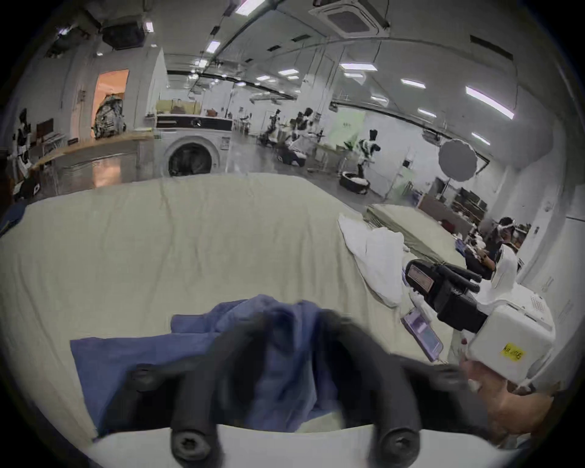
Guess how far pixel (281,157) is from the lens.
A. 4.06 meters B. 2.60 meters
A. 4.06 meters

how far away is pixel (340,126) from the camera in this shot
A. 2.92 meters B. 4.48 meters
B. 4.48 meters

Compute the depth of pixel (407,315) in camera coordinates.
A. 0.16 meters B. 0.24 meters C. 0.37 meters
C. 0.37 meters

